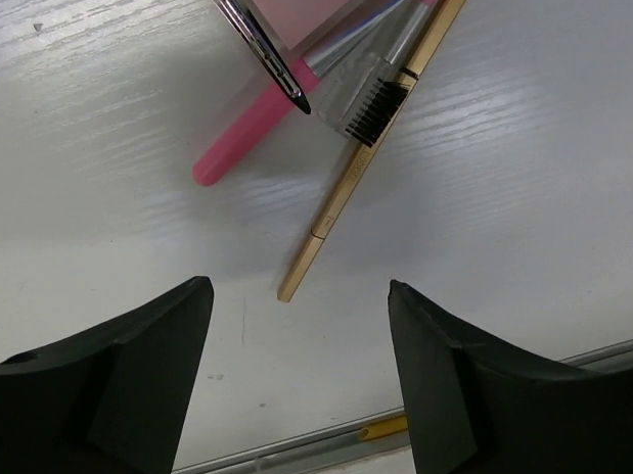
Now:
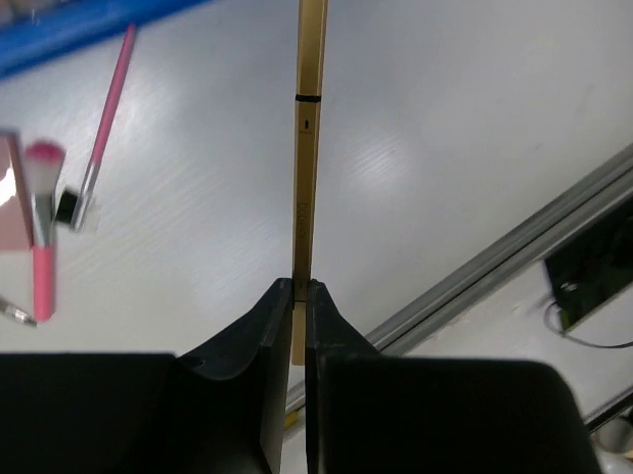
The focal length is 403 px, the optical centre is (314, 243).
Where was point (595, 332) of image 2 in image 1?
out of view
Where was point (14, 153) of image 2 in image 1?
out of view
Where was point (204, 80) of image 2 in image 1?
out of view
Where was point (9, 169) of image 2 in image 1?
out of view
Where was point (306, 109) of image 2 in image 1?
moved
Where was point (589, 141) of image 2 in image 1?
out of view
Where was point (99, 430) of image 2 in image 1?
on the gripper
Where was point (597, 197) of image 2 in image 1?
out of view
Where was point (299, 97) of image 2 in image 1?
moved
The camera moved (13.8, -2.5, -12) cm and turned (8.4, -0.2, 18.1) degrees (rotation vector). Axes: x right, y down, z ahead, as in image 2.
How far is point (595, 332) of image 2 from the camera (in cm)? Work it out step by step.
In image 1: out of view, so can't triangulate
Estimated depth ≈ 46.4 cm
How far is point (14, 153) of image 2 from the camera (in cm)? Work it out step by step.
In image 1: out of view, so can't triangulate
Estimated depth ≈ 23.3 cm
